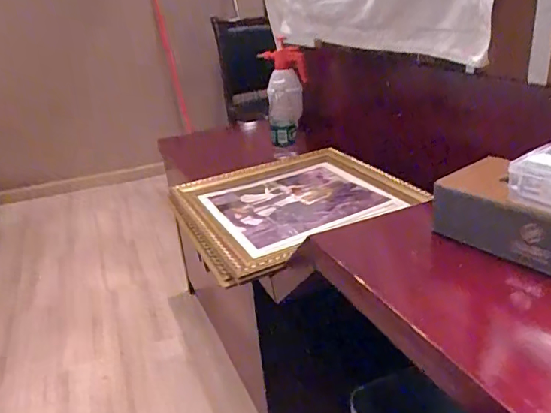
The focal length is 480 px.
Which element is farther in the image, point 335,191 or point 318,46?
point 318,46

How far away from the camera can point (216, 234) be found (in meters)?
0.91

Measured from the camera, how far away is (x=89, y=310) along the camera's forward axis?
1.71m

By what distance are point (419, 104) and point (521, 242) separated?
2.278 feet

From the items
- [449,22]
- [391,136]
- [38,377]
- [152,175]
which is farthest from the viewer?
[152,175]

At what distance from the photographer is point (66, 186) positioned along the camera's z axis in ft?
8.75

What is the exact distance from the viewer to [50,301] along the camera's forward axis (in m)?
1.78

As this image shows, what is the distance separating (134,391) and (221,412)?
0.927 ft

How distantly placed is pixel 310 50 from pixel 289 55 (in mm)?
148

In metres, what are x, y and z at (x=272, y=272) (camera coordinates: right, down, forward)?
(-0.004, 0.108, 0.790)

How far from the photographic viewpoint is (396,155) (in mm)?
1385

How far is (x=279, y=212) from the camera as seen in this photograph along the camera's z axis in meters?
1.01

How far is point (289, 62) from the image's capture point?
165.6 cm

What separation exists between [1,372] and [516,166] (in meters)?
1.59

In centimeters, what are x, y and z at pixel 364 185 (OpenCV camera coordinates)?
(20.1, -4.7, 108.2)

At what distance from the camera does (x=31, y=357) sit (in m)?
1.55

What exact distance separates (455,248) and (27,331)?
1534 mm

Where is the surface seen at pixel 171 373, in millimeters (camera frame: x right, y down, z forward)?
(-317, 513, 1491)

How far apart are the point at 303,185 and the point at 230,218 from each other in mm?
252

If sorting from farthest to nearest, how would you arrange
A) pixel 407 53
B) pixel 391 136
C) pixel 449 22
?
pixel 391 136, pixel 407 53, pixel 449 22

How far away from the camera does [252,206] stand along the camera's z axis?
104.7 cm

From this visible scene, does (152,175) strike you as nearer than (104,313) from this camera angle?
No

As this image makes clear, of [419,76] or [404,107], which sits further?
[404,107]
